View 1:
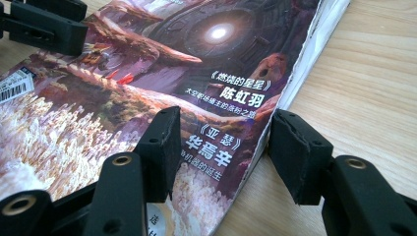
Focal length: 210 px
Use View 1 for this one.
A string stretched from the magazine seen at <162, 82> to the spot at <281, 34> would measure 71 mm.
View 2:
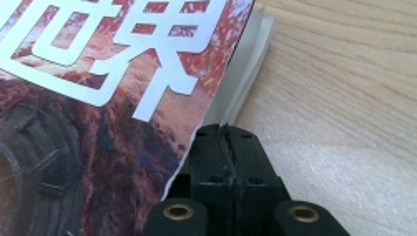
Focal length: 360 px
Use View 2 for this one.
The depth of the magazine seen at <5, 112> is 96 mm.
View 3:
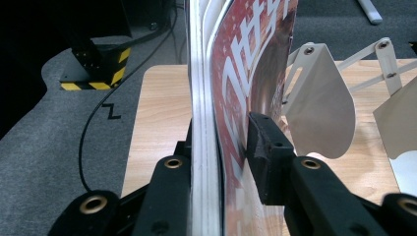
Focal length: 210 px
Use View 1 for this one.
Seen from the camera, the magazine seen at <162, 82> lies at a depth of 122 mm.
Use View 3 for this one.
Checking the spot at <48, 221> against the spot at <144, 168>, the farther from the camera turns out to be the spot at <48, 221>.
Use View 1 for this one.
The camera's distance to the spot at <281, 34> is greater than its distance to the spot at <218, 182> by 34 mm.
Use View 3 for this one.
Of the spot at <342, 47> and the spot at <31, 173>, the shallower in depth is the spot at <31, 173>.
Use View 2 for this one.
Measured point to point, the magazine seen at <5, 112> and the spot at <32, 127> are 11 mm apart.
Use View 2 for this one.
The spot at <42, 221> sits 81 mm from the camera.
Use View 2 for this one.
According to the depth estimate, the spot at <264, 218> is 73 mm from the camera.
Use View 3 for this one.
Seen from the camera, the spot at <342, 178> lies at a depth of 294 mm.
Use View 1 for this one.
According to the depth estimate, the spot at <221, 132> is 94 mm from the camera.
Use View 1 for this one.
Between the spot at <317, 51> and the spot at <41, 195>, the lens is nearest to the spot at <41, 195>.
